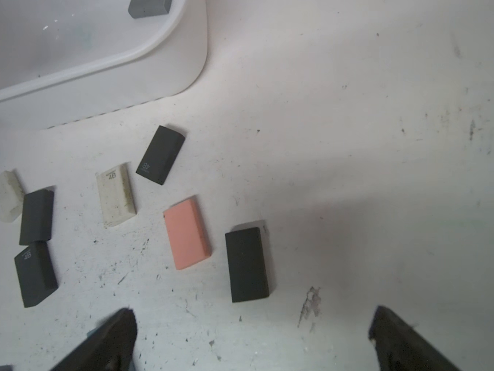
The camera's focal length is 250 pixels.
In the gripper's frame of reference, is the black eraser located at <167, 141> up or down from the jaws' axis, and how much?
up 0.8 inches

In the gripper's frame of reference, is the dark grey eraser located at <150, 3> up or down from the jaws' axis, and how much?
up 5.1 inches

left/right distance from the fingertips to the black eraser located at <167, 141>
left 3.0 inches

How far laterally do the gripper fingers have to travel to be aligned with the dark grey eraser located at <150, 3>?
left 4.4 inches

Would the black eraser located at <167, 141> remain out ahead of the end effector after it moves 10 inches forward? Return a boolean.
false

how much further forward from fingertips to the dark grey eraser located at <150, 3>
9.8 inches

